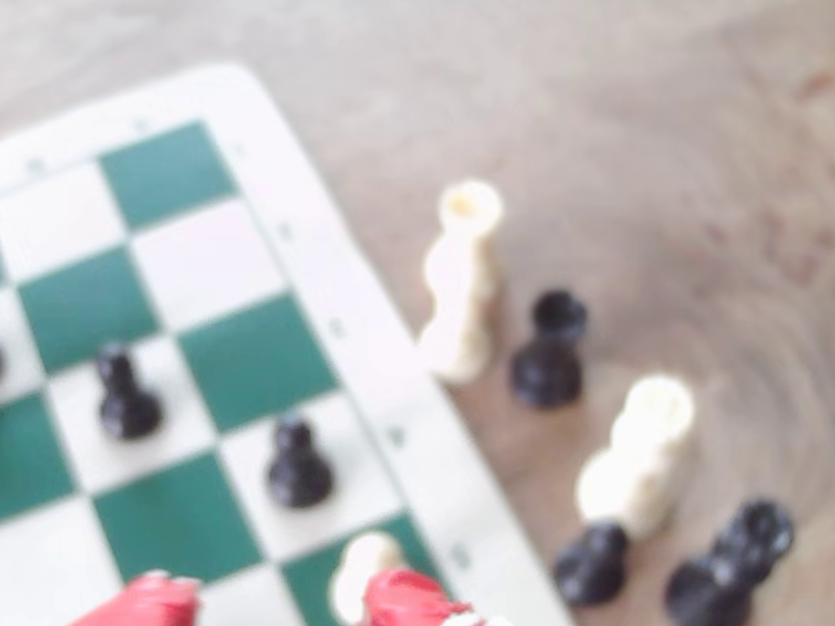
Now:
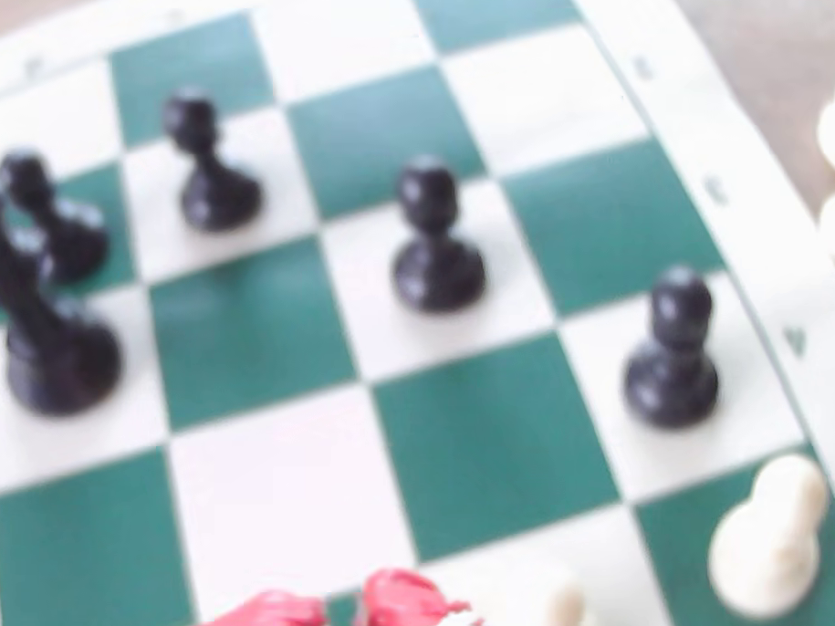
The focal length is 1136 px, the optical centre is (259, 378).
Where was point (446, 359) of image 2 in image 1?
[141, 473]
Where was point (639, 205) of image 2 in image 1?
[278, 345]
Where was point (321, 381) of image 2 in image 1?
[55, 496]
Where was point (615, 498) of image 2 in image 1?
[263, 560]
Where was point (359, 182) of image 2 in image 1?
[71, 345]
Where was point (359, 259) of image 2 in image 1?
[75, 404]
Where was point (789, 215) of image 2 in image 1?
[395, 342]
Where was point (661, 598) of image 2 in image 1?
out of view
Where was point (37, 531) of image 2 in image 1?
out of view
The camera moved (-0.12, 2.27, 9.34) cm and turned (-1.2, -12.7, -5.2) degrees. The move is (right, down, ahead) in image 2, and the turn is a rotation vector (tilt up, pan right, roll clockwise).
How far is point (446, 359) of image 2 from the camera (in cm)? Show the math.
In image 1: (141, 473)
Lens distortion: small
With the camera's turn undone = (141, 473) rotated by (1.2, 12.7, 5.2) degrees = (386, 449)
Parallax in y = 449 - 359 = 90 px
Pixels from centre = 449 - 378 = 71 px
Depth = (focal length * move down - pixels from centre * move ahead) / parallax = (1136 * 2.27 - 71 * 9.34) / 90 = (2578.72 - 663.14) / 90 = 1915.58 / 90 = 21.3 cm
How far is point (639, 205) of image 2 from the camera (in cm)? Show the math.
In image 1: (278, 345)
Lens distortion: too large to triangulate
Depth by eye: about 21.4 cm
